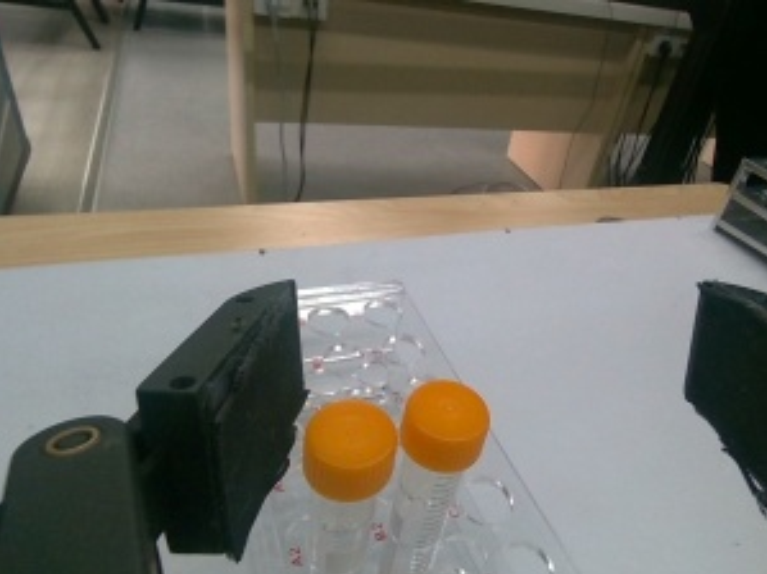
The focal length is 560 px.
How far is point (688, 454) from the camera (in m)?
0.301
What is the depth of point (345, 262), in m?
0.390
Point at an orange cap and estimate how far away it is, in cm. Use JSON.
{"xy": [350, 442], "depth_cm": 12.2}
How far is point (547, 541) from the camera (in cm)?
16.8
